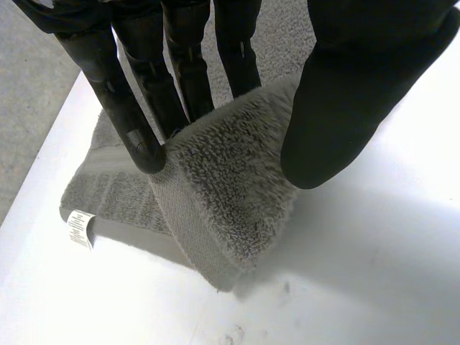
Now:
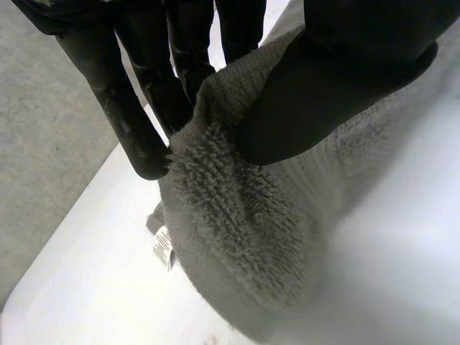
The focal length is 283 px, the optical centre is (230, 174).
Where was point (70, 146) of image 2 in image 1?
[1, 113]
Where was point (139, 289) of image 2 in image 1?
[122, 274]
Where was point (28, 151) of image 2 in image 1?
out of view
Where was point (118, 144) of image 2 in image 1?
[64, 105]
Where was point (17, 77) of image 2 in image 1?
out of view
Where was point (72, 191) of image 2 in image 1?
[16, 168]
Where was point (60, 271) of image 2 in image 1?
[19, 264]
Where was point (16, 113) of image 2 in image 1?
out of view
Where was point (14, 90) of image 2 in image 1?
out of view
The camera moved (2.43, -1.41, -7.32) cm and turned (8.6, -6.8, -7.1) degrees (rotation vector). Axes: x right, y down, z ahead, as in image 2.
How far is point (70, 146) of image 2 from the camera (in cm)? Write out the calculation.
Match in image 1: (1, 113)
Lens distortion: small
With the camera's turn undone = (1, 113) rotated by (-8.6, 6.8, 7.1) degrees = (62, 137)
Parallax in y = 137 - 146 = -9 px, too small to triangulate
Depth ≈ 65.2 cm
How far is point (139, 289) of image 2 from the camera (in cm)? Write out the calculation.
Match in image 1: (122, 274)
Lens distortion: small
With the camera's turn undone = (122, 274) rotated by (-8.6, 6.8, 7.1) degrees = (139, 307)
Parallax in y = 307 - 289 = 18 px
Pixels from centre = 307 - 174 = 133 px
Depth = (focal length · move down - pixels from centre · move ahead) / parallax = (283 · (-1.41) - 133 · (-7.32)) / 18 = (-399.03 - (-973.56)) / 18 = 574.53 / 18 = 31.9 cm
